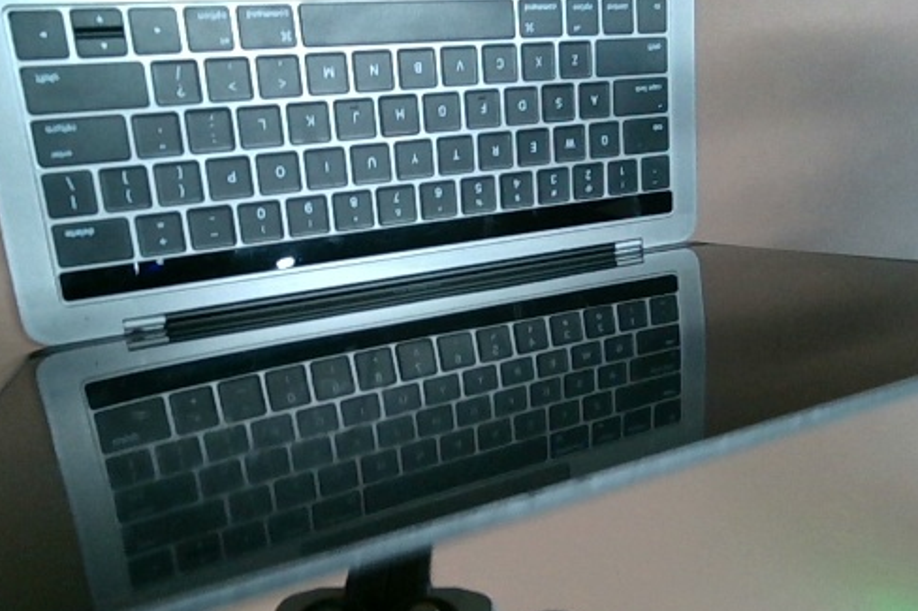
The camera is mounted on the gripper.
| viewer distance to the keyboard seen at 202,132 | 27.8 centimeters |
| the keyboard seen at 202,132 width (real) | 10.3 centimeters |
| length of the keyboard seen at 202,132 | 27.7 centimeters |
